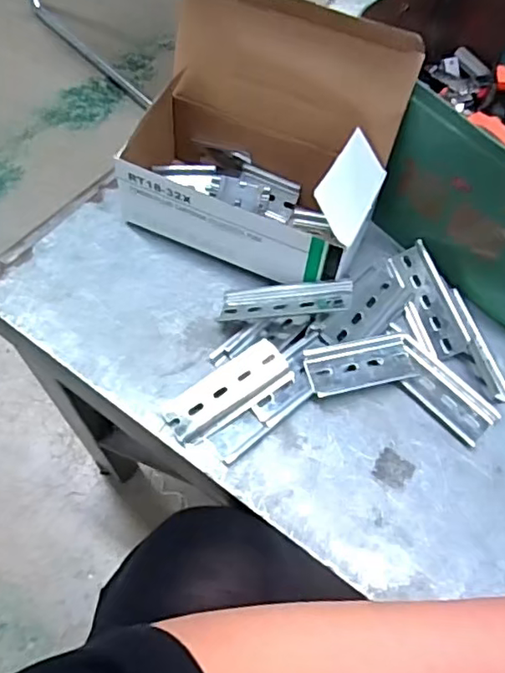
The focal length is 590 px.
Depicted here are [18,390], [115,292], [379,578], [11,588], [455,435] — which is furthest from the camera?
[18,390]

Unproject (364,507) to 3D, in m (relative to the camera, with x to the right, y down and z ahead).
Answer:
(0.074, 0.112, 0.387)

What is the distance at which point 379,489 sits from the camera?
39.3 cm

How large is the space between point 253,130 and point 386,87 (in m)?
0.115

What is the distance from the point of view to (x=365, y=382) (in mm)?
420

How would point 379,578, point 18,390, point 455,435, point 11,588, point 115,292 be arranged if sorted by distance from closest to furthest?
point 379,578, point 455,435, point 115,292, point 11,588, point 18,390

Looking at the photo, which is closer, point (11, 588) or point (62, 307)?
point (62, 307)

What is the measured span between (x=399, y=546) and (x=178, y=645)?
0.178m

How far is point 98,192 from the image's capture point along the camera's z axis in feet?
1.662

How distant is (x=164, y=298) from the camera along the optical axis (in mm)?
460

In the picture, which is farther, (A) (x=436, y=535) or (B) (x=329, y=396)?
(B) (x=329, y=396)

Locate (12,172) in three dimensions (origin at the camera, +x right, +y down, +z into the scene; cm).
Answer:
(-43.5, -29.8, 106.8)

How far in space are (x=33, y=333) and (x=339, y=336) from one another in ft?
0.743

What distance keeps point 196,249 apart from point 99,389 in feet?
0.450

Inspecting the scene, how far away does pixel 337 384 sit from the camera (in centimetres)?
41.7

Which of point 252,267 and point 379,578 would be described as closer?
point 379,578

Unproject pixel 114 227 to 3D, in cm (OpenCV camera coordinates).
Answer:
(-11.5, -9.0, 48.9)

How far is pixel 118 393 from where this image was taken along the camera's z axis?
1.362ft

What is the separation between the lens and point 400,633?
0.274m

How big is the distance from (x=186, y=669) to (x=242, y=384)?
200 mm

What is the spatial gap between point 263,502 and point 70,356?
6.79 inches

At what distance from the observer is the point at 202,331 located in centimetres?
44.5

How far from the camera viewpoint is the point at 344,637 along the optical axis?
0.875 feet
